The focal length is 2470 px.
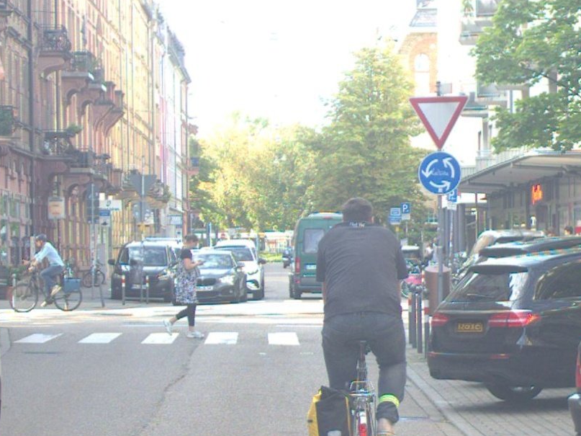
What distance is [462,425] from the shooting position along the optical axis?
21777 millimetres

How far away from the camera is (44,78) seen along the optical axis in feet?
254

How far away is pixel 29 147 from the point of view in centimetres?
6926

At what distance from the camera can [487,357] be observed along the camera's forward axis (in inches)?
913

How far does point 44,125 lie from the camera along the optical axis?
7729 cm

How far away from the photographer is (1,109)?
68.2 metres

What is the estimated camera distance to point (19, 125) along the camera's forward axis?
6878 centimetres

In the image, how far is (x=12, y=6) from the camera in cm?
6847
